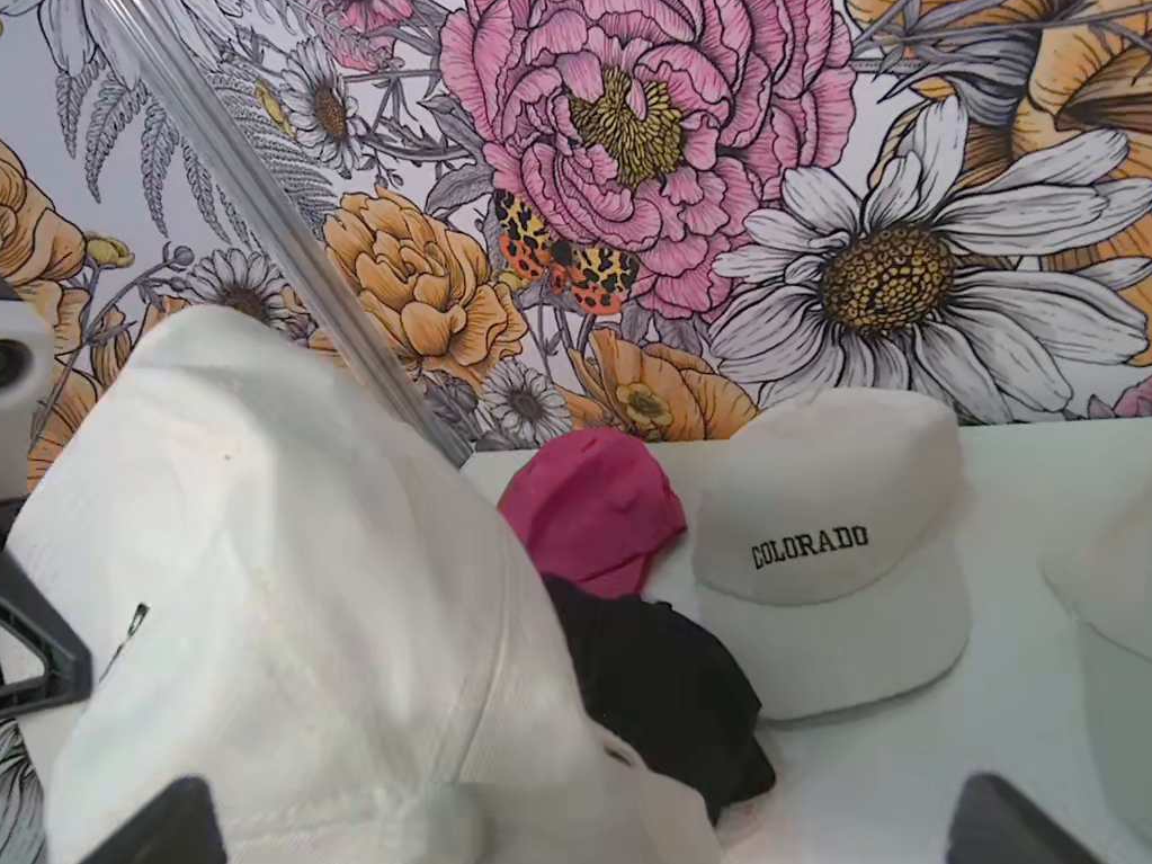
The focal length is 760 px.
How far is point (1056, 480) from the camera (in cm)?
51.1
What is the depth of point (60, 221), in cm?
71.8
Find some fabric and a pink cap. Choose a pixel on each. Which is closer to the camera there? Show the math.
Fabric: pixel (667, 689), depth ≈ 41.3 cm
Pink cap: pixel (592, 511), depth ≈ 63.8 cm
Compare the depths: 41.3 < 63.8
Closer: fabric
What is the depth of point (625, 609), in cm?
44.6
